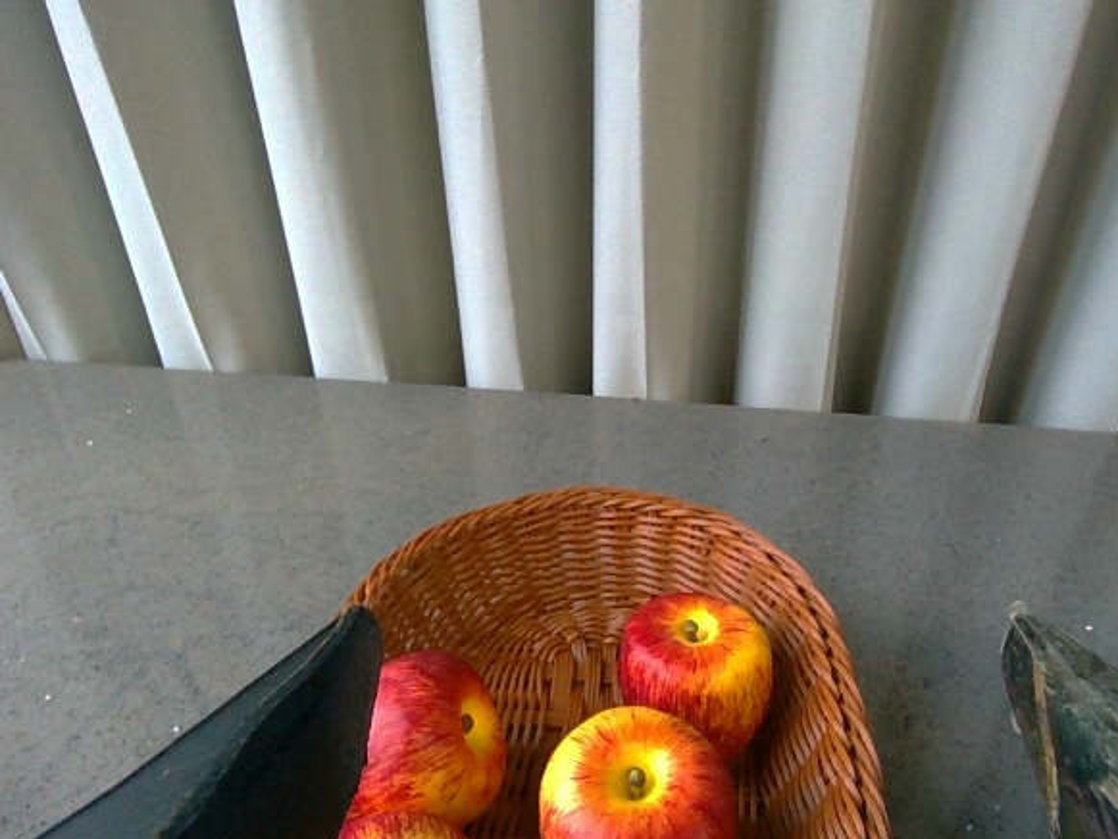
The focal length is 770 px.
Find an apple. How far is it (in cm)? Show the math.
Position in the image: (639, 816)
Edges: (539, 814), (737, 814)
Apparent size = 737 − 539 = 198 px
Real size ≈ 7.0 cm
Depth = focal length × real size / apparent size = 770 × 7.0 / 198 = 27.2 cm
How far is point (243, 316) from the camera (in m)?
0.711
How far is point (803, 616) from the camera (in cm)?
35.2
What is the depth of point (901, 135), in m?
0.583
